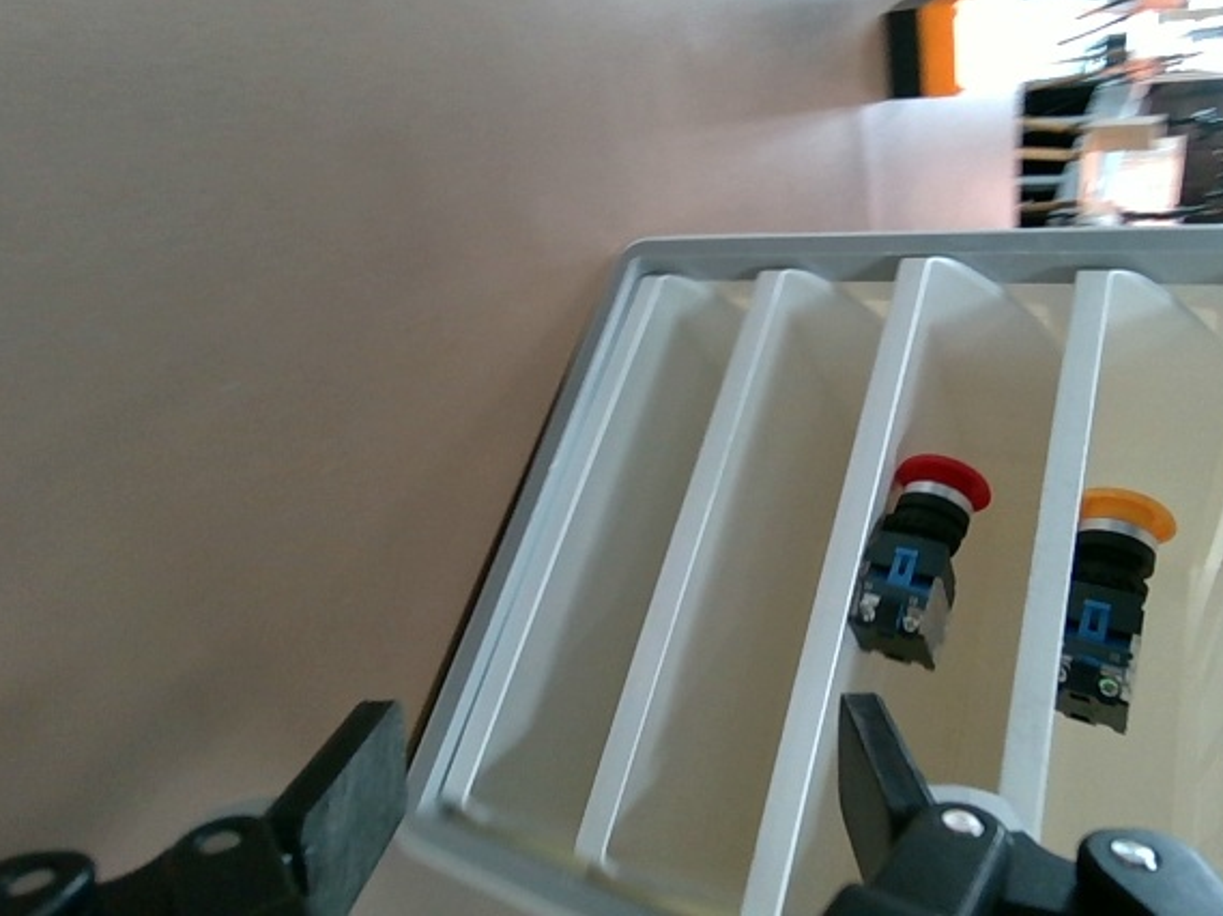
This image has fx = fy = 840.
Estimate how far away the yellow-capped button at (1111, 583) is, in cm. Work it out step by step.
Actual size ~ 8.3 cm
Opposite edges: (1078, 720), (1134, 492)
Size in the image = sqrt((1134 - 1078)**2 + (720 - 492)**2) = 235 px
Depth = focal length * actual size / size in the image = 840 * 8.3 / 235 = 29.7 cm
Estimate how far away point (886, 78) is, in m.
0.748
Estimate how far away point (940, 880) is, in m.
0.096
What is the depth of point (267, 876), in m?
0.098
